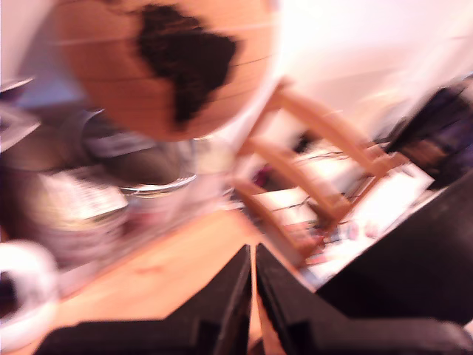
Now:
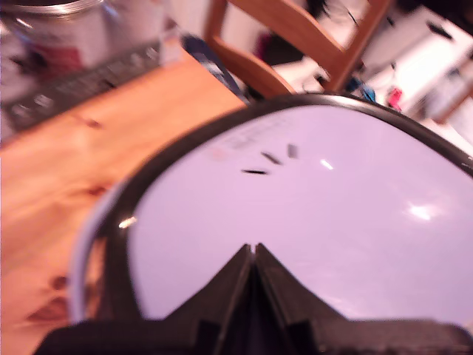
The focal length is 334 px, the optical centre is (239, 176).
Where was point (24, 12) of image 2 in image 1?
[142, 190]
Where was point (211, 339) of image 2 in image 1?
on the gripper
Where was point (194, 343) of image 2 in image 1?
on the gripper
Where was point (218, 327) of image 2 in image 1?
on the gripper
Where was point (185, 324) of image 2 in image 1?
on the gripper
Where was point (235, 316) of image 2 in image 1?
on the gripper
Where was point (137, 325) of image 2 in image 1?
on the gripper
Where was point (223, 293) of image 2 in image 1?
on the gripper
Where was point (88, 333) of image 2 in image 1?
on the gripper
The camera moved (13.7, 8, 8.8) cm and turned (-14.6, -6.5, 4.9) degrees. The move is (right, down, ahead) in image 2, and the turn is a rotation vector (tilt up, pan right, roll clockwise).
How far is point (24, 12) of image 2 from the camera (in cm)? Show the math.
Match in image 1: (142, 190)
Lens distortion: small
Without the rotation = (142, 190) rotated by (14.6, 6.5, -4.9) degrees = (179, 111)
Disparity in x = 179 - 24 = 155 px
Pixels from centre = 179 - 239 = -60 px
Depth = (focal length * move right - pixels from centre * move ahead) / disparity = (334 * 13.7 - (-60) * 8.8) / 155 = (4575.8 - (-528)) / 155 = 5103.8 / 155 = 32.9 cm
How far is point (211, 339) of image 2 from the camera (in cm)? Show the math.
Match in image 1: it moves with the camera, so can't triangulate
Estimated depth ≈ 6.6 cm
